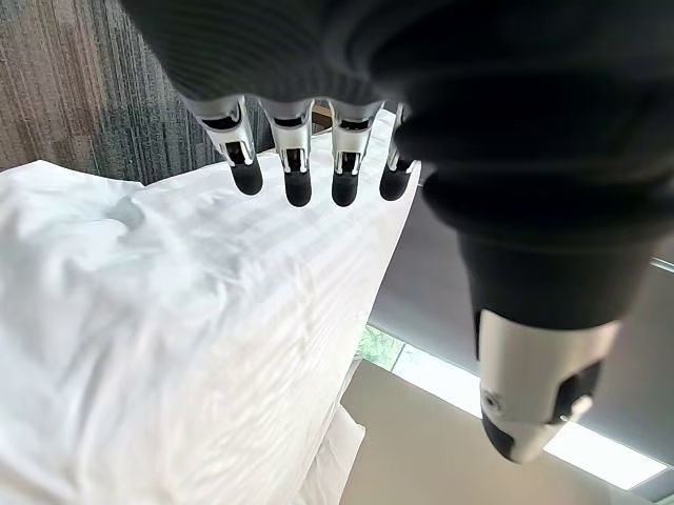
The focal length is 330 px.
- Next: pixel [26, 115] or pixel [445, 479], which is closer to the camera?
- pixel [26, 115]
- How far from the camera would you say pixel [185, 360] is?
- around 0.271 meters
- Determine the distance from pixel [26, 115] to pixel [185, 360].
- around 0.496 meters
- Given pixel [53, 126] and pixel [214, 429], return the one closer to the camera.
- pixel [214, 429]
